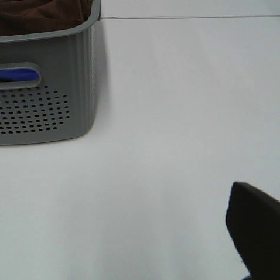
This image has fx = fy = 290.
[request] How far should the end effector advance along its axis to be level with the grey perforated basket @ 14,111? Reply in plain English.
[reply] 26.0 cm more.
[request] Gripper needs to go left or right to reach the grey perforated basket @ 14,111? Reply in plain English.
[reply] From what I can see, left.
